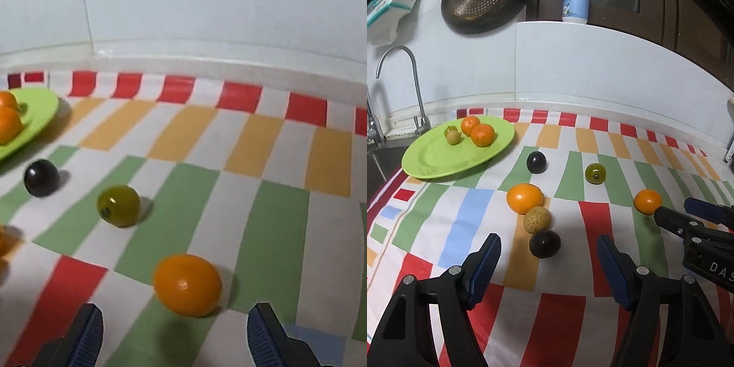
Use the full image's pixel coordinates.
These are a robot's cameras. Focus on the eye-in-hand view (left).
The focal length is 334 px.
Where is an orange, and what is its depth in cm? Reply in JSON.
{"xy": [188, 285], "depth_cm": 15.6}
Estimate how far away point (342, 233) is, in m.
0.202
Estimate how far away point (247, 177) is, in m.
0.249
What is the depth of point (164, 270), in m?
0.165
